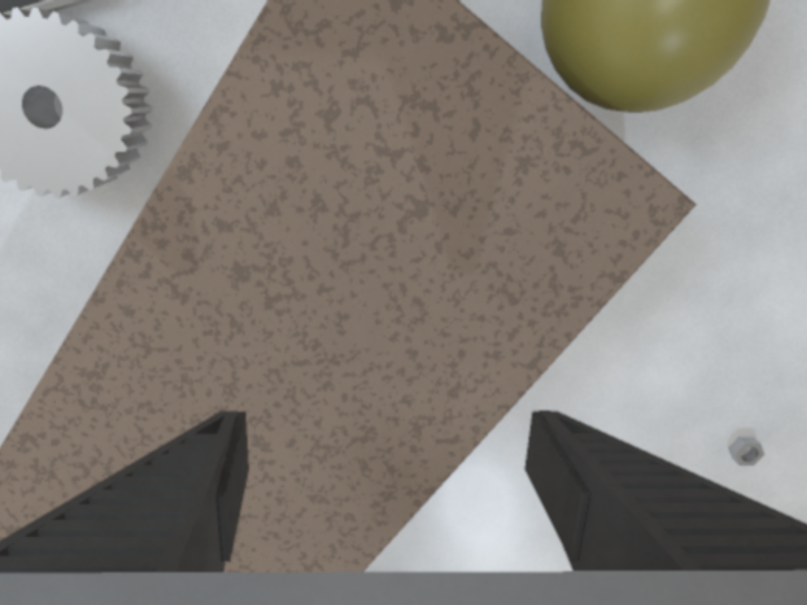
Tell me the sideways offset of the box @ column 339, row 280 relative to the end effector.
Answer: Left by 1.0 centimetres.
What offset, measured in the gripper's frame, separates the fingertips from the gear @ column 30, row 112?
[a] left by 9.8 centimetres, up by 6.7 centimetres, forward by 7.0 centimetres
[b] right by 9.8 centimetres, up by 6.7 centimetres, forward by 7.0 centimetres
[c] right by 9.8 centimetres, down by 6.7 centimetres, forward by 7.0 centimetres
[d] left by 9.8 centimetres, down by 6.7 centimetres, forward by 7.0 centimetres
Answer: [a] left by 9.8 centimetres, up by 6.7 centimetres, forward by 7.0 centimetres
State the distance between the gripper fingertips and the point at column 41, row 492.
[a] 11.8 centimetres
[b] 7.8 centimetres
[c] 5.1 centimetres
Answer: [a] 11.8 centimetres
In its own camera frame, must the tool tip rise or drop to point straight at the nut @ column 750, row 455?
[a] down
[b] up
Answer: [a] down
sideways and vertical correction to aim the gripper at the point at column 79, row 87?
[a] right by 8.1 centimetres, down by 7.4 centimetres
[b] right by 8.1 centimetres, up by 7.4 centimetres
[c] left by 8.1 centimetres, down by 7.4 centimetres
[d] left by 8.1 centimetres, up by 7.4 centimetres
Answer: [d] left by 8.1 centimetres, up by 7.4 centimetres
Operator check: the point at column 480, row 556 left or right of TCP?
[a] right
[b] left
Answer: [a] right
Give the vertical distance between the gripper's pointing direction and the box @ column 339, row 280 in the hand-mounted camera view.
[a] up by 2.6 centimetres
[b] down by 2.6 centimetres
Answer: [a] up by 2.6 centimetres
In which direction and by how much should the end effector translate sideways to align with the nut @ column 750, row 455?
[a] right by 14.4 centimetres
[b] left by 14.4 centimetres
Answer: [a] right by 14.4 centimetres
